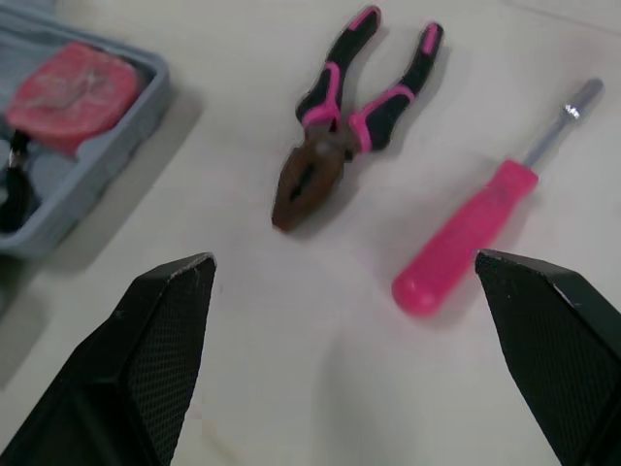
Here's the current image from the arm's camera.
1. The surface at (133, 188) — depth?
Its depth is about 18.4 centimetres.
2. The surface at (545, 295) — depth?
Its depth is about 7.2 centimetres.
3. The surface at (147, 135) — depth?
Its depth is about 19.6 centimetres.
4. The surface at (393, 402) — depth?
Its depth is about 14.1 centimetres.
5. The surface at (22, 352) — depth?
Its depth is about 15.0 centimetres.
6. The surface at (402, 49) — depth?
Its depth is about 22.2 centimetres.
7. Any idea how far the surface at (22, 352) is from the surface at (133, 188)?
Straight line: 8.2 centimetres.
